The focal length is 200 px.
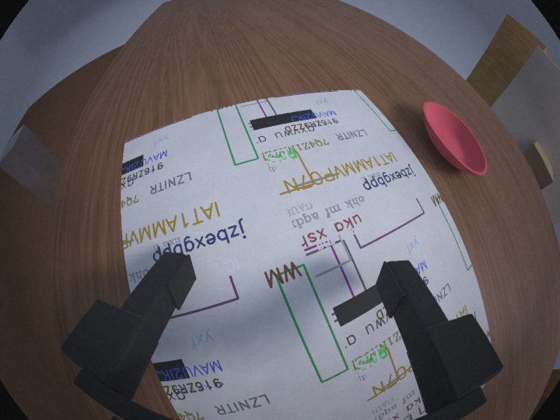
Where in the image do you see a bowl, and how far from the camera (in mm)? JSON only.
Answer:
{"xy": [453, 139], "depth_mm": 149}

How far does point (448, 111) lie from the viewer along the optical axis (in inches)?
5.74

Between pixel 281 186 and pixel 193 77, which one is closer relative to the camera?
pixel 281 186

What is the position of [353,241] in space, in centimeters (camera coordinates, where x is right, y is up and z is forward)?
(3.9, -1.7, 10.2)

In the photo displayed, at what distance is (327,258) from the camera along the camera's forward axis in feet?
0.318

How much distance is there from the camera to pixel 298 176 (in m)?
0.114

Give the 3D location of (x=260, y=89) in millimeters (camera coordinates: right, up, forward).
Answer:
(-16, 99, 147)

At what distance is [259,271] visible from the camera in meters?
0.092

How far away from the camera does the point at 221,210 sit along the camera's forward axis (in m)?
0.102

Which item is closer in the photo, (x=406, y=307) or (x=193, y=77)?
(x=406, y=307)

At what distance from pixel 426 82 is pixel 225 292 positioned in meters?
0.360

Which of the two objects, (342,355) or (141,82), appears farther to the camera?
(141,82)

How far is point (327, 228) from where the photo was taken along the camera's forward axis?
0.339 ft

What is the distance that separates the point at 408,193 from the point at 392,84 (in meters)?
0.156

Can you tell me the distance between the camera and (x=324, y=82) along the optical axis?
16.1 centimetres

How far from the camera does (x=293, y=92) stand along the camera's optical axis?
0.486 ft

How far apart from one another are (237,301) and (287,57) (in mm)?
227

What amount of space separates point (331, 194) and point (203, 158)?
79 mm
